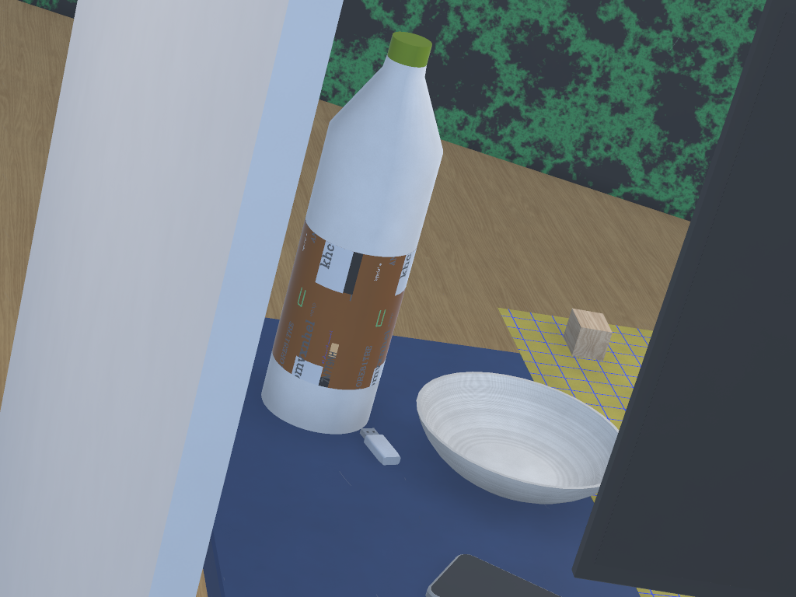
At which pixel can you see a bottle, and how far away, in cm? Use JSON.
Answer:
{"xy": [357, 248], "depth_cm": 141.5}

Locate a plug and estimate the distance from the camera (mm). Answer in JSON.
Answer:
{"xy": [380, 447], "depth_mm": 1467}

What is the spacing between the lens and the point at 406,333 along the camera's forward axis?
349.1 centimetres

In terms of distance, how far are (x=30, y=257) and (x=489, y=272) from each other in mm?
2329

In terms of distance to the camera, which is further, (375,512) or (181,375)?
(375,512)

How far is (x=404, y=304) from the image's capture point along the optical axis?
3.607m

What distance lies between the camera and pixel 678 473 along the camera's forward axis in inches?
42.14

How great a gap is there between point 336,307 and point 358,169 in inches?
4.36

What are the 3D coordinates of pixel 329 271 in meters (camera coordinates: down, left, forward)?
(-0.020, 0.051, 1.428)

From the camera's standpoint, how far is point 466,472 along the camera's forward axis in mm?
1427

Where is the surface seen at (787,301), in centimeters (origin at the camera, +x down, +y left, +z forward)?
(0.2, -21.0, 102.9)

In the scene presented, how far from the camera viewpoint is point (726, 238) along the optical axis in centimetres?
100.8

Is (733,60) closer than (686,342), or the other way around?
(686,342)

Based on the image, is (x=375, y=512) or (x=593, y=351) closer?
(x=375, y=512)

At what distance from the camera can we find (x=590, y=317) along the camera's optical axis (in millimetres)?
1740

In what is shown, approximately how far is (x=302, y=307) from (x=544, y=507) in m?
0.241

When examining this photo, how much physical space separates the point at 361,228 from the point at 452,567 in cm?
25.9

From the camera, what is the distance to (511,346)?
11.671ft

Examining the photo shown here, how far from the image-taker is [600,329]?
1.722 m
